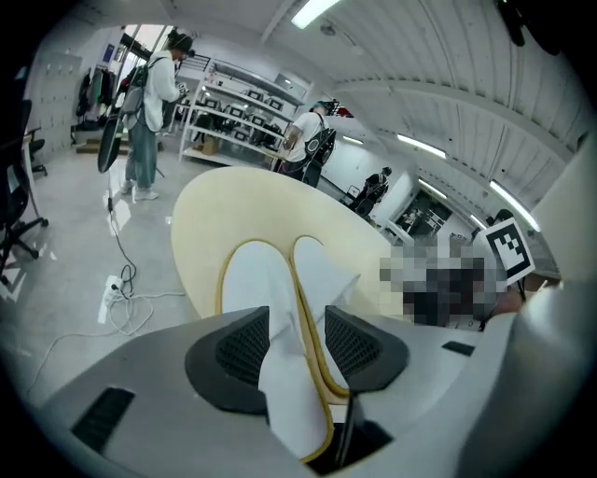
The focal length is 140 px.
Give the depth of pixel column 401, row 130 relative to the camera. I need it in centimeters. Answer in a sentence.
Seen from the camera, pixel column 401, row 130 lies at a depth of 269 centimeters.
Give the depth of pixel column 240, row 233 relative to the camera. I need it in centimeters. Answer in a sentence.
Seen from the camera, pixel column 240, row 233 lies at a depth of 24 centimeters.
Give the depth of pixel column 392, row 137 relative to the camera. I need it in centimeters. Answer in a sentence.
Seen from the camera, pixel column 392, row 137 lies at a depth of 322 centimeters.
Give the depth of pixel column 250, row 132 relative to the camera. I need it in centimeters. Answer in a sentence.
Seen from the camera, pixel column 250, row 132 lies at a depth of 244 centimeters.
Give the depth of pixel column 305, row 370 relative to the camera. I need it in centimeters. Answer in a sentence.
Seen from the camera, pixel column 305, row 370 lies at a depth of 13 centimeters.
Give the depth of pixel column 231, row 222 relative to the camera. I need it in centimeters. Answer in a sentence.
Seen from the camera, pixel column 231, row 222 lies at a depth of 25 centimeters.
